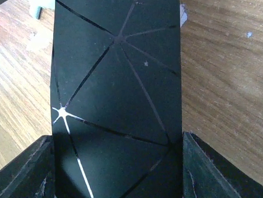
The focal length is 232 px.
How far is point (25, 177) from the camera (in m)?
0.064
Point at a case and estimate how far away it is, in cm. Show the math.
Position in the image: (116, 43)
Edge pixels: (51, 67), (180, 65)
Span in the image = √((180 − 51)² + (67 − 65)²) = 129 px
True span ≈ 5.0 cm
Depth = focal length × true span ÷ span in the image = 232 × 5.0 ÷ 129 = 9.0 cm
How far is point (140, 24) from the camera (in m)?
0.085
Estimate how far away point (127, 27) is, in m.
0.085
